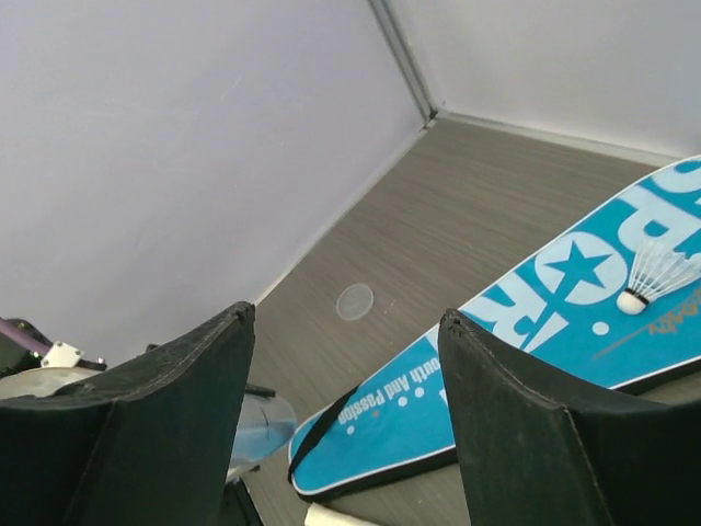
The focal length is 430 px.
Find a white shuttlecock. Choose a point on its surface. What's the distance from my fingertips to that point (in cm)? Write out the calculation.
Where the fingertips would meet: at (344, 314), depth ≈ 14.9 cm
White shuttlecock: at (657, 274), depth ≈ 43.9 cm
Forward = object depth - fingertip depth = 43.9 - 14.9 = 29.0 cm
Right of the fingertips ≈ 31.9 cm
Down from the fingertips ≈ -0.6 cm
Distance = sqrt(forward^2 + right^2 + down^2) = sqrt(29.0^2 + 31.9^2 + (-0.6)^2) = 43.1 cm
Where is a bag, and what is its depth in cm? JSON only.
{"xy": [526, 340], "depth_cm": 50.8}
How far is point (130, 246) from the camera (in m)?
0.725
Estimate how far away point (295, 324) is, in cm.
73.6
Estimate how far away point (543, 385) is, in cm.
8.0
